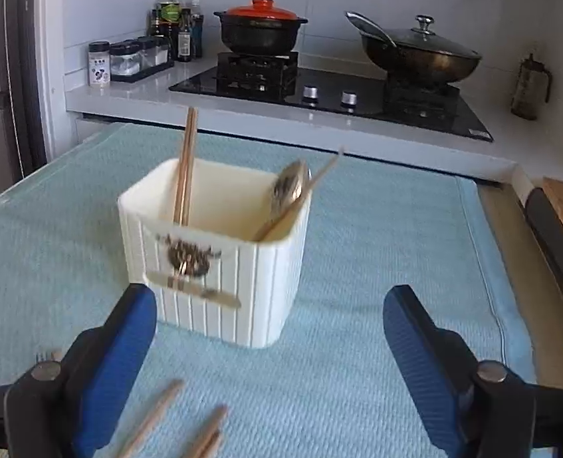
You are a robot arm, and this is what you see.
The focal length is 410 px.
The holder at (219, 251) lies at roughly 324 mm from the camera.
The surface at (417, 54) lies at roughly 808 mm from the camera.
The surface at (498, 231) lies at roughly 596 mm from the camera.
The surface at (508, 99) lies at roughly 1136 mm from the camera.
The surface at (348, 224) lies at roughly 586 mm from the camera.
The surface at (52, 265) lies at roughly 444 mm from the camera.
